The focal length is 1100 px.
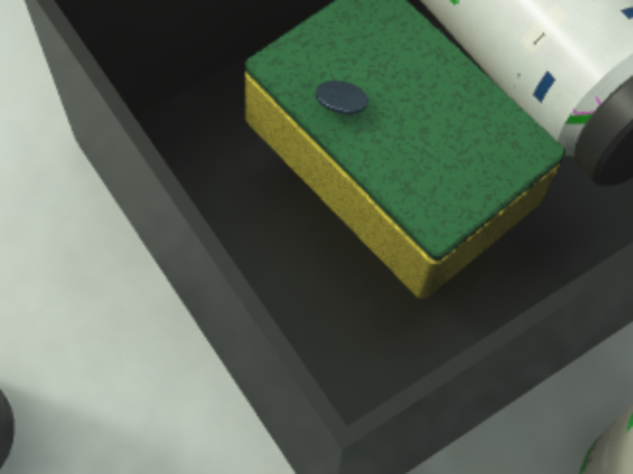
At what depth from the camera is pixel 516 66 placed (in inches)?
16.12

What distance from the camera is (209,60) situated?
0.487 m

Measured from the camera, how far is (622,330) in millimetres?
454

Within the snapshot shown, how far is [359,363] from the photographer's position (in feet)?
1.454

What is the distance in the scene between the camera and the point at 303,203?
47.3 cm

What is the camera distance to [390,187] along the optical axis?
393mm

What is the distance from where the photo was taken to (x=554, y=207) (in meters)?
0.475
